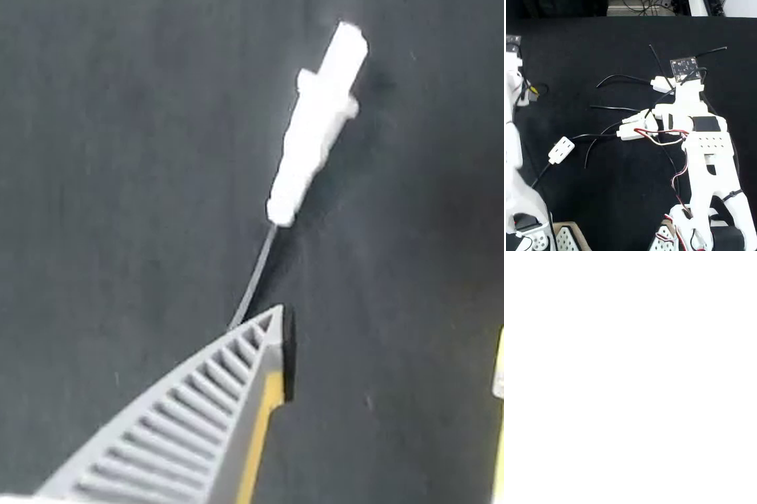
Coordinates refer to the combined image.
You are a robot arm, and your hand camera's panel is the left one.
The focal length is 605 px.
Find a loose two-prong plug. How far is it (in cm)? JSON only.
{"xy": [314, 126], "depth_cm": 15.5}
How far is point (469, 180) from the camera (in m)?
0.166
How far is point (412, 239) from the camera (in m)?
0.169
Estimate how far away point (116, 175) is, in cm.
17.9
